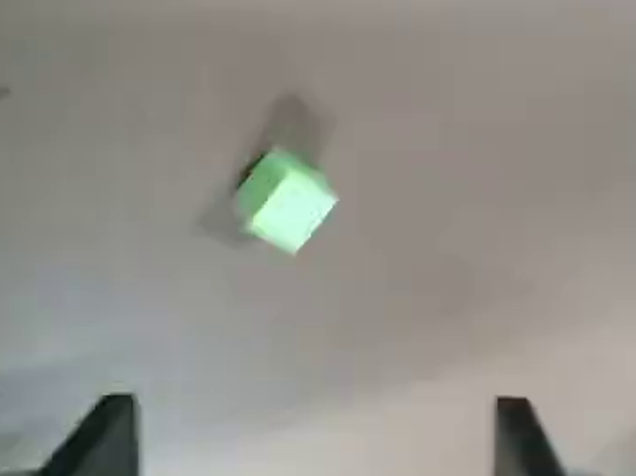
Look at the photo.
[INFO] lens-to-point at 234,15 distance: 195 millimetres
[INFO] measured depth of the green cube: 206 millimetres
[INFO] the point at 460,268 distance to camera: 267 millimetres
